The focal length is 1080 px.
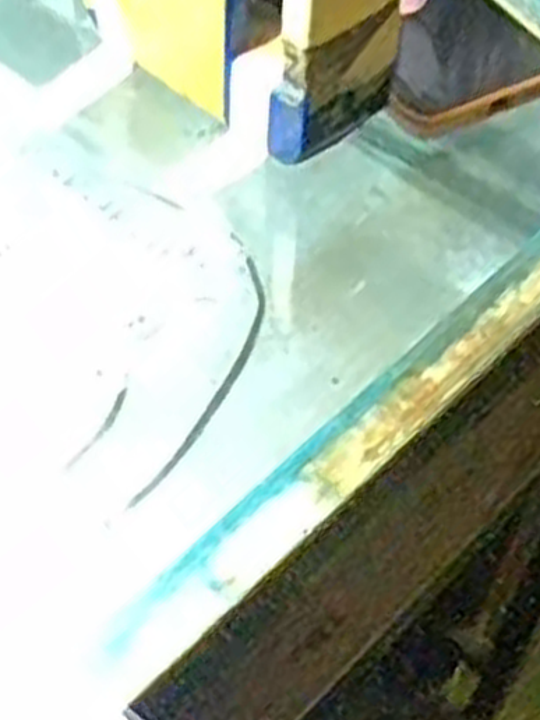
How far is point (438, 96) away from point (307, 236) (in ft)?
0.564

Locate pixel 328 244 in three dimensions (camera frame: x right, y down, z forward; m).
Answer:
(0.034, -0.066, 0.638)

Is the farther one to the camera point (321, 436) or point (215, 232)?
point (215, 232)

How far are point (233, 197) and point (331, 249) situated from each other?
0.064m

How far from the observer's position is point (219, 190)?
0.619 meters

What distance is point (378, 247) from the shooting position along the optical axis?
643 mm

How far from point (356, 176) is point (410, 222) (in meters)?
0.045

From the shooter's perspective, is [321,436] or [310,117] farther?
[310,117]

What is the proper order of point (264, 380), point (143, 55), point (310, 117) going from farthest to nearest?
point (264, 380), point (143, 55), point (310, 117)

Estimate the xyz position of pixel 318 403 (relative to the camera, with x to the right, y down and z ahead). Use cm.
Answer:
(2.5, 2.3, 56.8)

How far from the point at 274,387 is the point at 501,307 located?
21.1cm

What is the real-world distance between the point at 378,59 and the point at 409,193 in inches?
10.24

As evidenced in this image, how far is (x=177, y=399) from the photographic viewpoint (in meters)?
0.579

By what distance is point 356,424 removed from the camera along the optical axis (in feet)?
1.133

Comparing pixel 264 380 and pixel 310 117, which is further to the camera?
pixel 264 380

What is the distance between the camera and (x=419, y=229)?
0.651 meters

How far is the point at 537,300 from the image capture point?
1.264 ft

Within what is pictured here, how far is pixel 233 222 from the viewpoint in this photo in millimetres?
621

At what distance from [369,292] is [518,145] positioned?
151 millimetres

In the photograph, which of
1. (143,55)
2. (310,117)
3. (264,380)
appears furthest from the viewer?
(264,380)

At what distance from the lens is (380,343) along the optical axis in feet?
1.941

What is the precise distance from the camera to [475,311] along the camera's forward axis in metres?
0.380

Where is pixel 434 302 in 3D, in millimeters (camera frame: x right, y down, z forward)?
(93, -32, 622)
